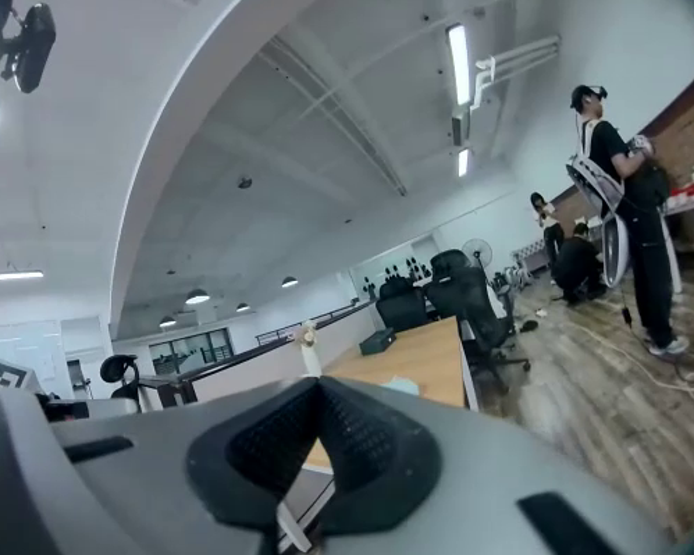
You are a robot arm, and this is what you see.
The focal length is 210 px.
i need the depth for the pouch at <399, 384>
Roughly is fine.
approximately 58 cm
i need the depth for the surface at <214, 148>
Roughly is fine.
approximately 218 cm
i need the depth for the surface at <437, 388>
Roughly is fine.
approximately 57 cm
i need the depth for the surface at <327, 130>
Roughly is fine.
approximately 273 cm
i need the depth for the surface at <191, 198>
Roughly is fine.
approximately 275 cm
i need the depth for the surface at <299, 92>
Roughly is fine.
approximately 199 cm
